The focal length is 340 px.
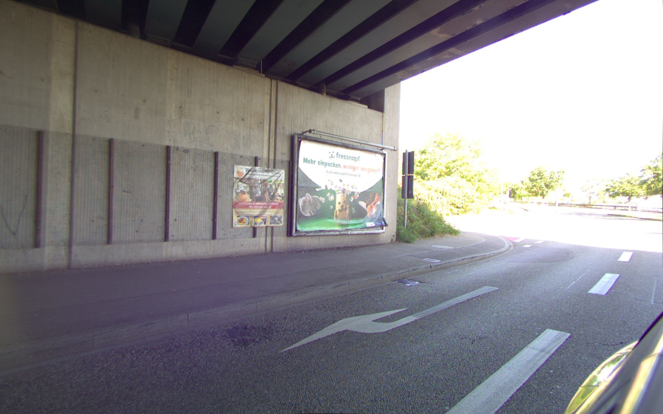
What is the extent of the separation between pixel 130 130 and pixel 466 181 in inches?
1983

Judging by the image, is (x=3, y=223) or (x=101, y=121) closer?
(x=3, y=223)

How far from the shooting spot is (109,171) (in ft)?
22.0

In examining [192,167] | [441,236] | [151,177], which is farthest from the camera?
[441,236]

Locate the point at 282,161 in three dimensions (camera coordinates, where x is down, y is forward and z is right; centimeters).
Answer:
(-110, 931, -121)

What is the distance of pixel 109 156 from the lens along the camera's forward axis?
6.70 metres

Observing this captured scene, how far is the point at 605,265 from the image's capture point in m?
9.25

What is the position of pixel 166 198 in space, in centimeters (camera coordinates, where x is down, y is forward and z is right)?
(-10, 740, -347)

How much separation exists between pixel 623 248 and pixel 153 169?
1622 centimetres

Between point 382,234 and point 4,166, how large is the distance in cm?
971

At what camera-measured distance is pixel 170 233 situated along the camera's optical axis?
7464mm

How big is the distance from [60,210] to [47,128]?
1.42m

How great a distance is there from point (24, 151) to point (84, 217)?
1398mm

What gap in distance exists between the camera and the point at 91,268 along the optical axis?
6.33 metres

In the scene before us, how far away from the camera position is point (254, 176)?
8.72 m

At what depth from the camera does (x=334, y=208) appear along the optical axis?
10.3 meters

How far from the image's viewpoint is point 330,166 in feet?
33.8

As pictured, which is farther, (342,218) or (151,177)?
(342,218)

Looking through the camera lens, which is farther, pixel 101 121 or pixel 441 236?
pixel 441 236

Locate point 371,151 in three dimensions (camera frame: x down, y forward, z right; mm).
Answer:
(-1628, 11366, 1468)

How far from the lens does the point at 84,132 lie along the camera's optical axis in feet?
21.1

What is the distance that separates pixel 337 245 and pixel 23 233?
7308mm

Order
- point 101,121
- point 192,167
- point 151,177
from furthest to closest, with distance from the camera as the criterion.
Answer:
1. point 192,167
2. point 151,177
3. point 101,121
